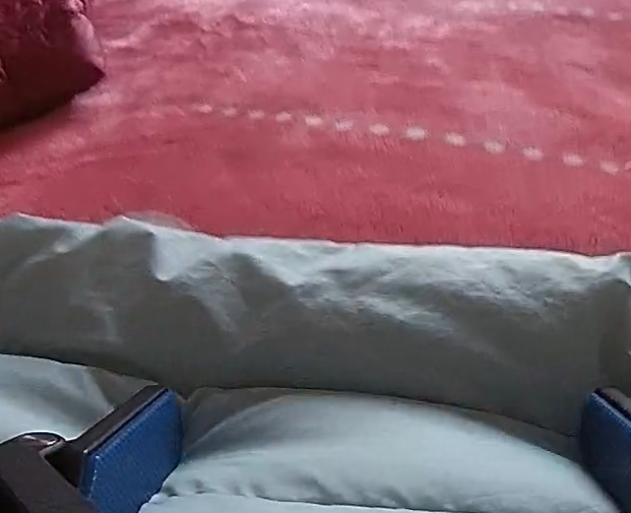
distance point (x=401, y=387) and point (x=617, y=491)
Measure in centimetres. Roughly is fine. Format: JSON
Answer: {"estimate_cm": 5}
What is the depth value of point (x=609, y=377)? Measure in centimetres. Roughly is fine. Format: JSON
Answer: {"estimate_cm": 13}
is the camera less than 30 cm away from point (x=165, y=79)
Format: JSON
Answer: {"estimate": false}
